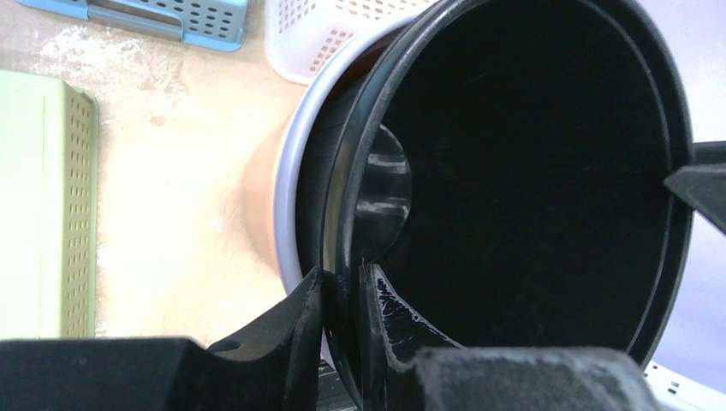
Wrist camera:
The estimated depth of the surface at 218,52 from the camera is 417 mm.
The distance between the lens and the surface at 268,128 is 444 mm.
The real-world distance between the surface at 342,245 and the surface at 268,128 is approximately 353 mm.
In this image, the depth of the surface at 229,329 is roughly 424 mm.
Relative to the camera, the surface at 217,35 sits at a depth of 402 mm.
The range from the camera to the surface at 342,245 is 128 mm.
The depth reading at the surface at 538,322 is 250 mm.
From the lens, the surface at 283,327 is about 83 mm away.
